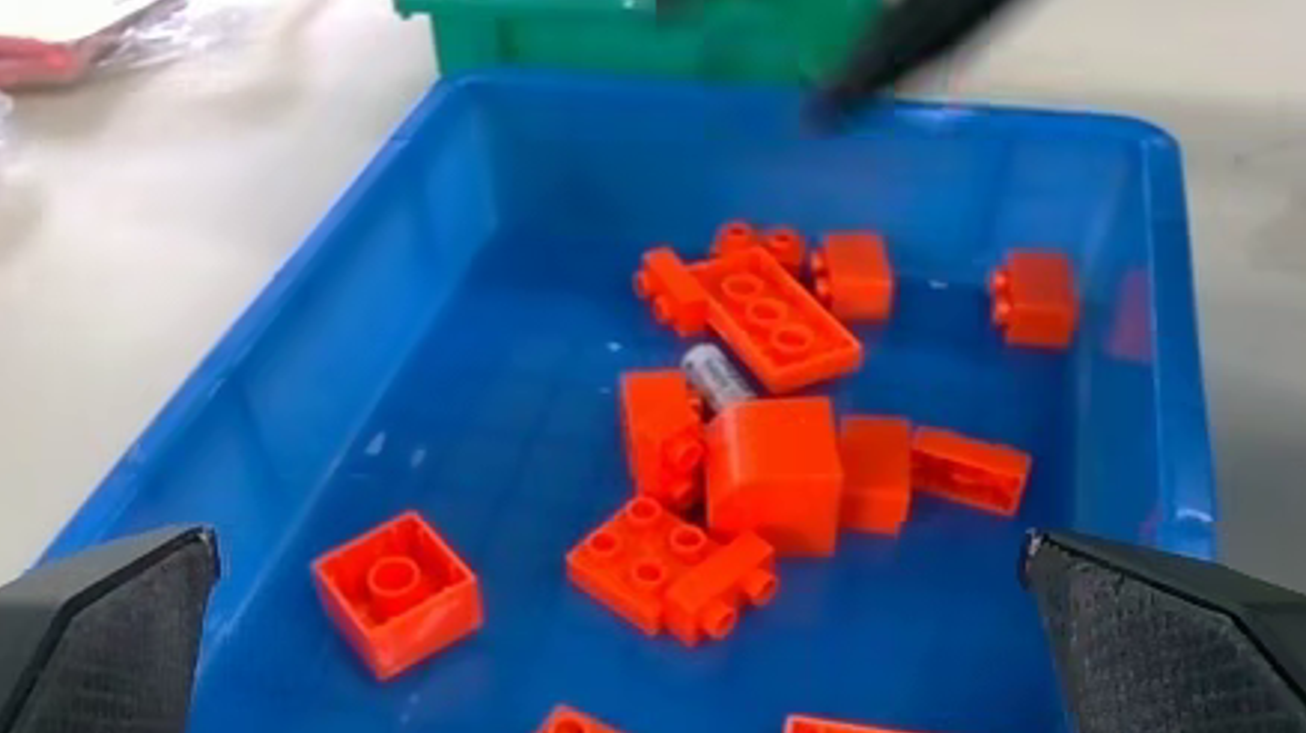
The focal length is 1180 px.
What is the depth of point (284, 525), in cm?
31.6
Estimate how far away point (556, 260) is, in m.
0.399
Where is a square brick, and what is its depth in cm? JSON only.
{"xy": [773, 472], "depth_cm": 28.0}
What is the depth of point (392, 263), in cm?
35.9
